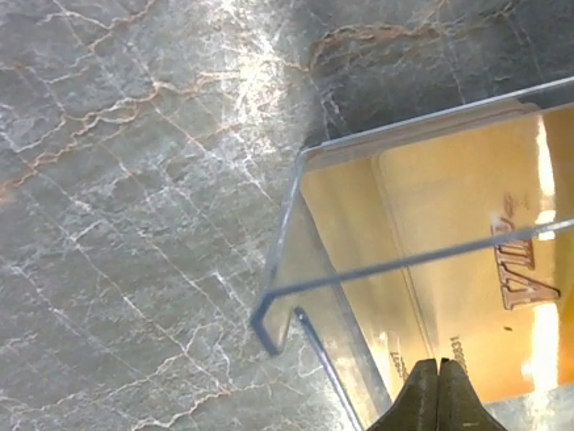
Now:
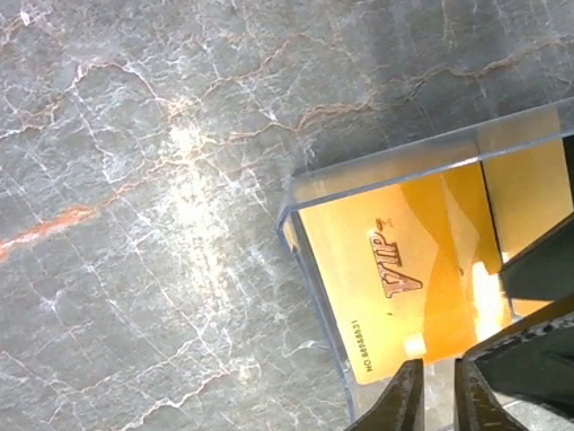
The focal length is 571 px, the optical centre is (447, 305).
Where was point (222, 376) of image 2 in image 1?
[221, 396]
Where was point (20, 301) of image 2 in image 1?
out of view
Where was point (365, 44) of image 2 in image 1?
out of view
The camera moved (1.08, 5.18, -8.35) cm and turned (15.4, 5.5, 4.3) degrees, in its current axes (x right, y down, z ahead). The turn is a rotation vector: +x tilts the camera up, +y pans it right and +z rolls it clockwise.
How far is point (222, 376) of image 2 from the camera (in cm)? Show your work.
In image 1: (221, 396)
Lens distortion: small
Corrected for the turn = (221, 396) rotated by (-15.4, -5.5, -4.3) degrees = (145, 595)
Disparity in y = 595 - 376 = 219 px
Pixels from centre = 595 - 305 = 290 px
Depth = (focal length * move down - pixels from centre * move ahead) / disparity = (571 * 5.18 - 290 * (-8.35)) / 219 = (2957.78 - (-2421.5)) / 219 = 5379.28 / 219 = 24.6 cm
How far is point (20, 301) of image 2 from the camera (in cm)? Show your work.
In image 1: out of view, so can't triangulate
Depth ≈ 21.5 cm
